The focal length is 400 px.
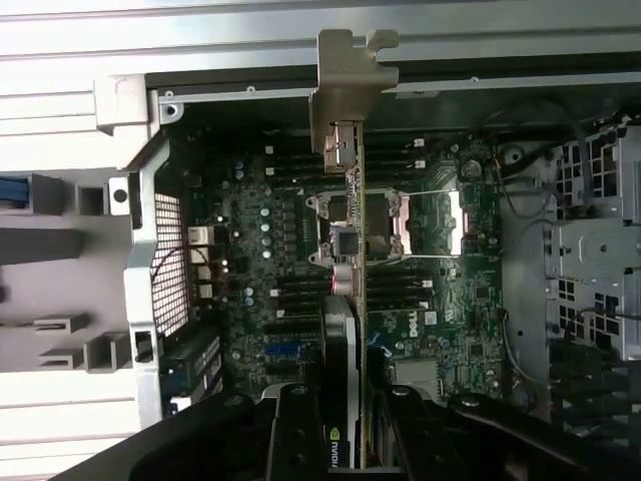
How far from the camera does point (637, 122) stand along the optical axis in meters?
0.32

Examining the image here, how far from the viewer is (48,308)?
403mm

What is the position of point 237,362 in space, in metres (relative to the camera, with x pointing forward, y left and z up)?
(0.397, 0.082, -0.118)

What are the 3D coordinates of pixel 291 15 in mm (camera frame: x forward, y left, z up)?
(399, 28, 235)

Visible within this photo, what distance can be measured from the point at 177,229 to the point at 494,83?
26.7cm

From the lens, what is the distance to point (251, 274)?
1.290 feet

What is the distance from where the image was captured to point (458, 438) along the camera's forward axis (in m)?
0.10

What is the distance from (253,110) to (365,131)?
14.2cm

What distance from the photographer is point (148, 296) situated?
0.797 ft

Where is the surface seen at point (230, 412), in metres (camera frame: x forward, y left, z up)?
(0.095, 0.022, -0.041)

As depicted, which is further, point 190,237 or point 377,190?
point 377,190

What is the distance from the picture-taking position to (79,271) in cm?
40.3

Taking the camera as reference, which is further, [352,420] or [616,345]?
[616,345]

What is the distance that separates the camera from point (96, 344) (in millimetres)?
379

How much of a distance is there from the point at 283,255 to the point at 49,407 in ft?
0.98

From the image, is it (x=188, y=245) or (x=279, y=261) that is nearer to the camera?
(x=188, y=245)

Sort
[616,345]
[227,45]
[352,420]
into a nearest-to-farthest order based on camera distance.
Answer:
[352,420] < [616,345] < [227,45]

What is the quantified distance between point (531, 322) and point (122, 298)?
43.0cm

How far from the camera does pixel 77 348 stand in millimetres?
403

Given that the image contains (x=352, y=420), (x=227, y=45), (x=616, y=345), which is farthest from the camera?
(x=227, y=45)

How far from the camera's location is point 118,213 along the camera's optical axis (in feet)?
0.84

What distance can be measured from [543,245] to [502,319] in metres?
0.09
